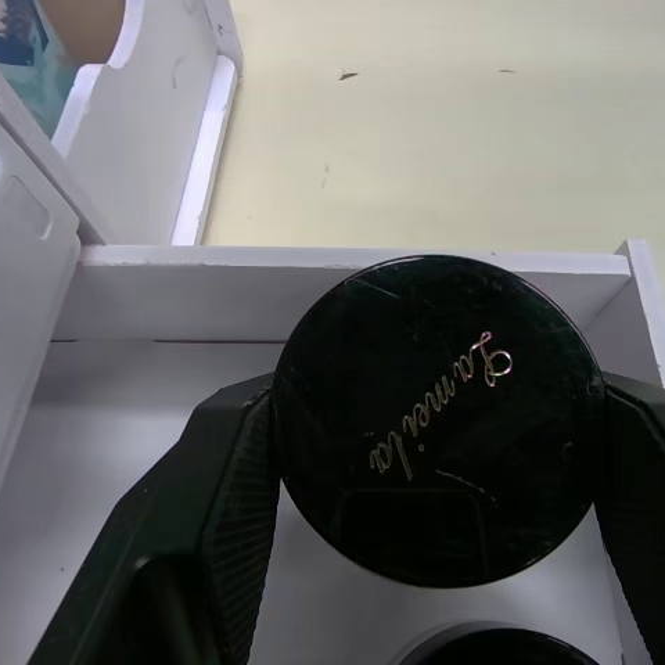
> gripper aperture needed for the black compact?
5 cm
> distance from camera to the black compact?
8 cm
